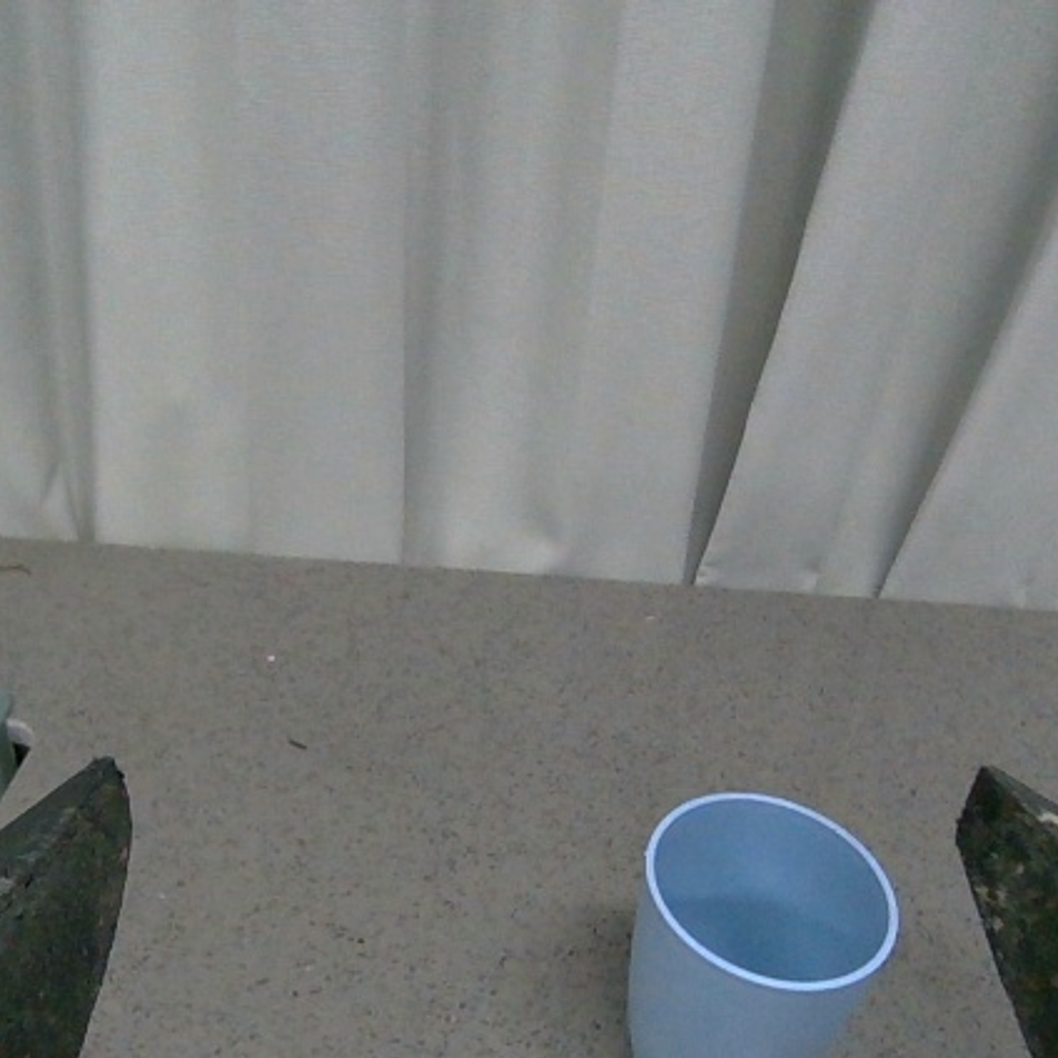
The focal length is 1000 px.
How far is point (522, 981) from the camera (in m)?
0.40
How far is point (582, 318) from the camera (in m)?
0.56
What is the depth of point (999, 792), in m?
0.09
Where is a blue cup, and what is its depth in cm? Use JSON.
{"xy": [764, 917], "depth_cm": 36.4}
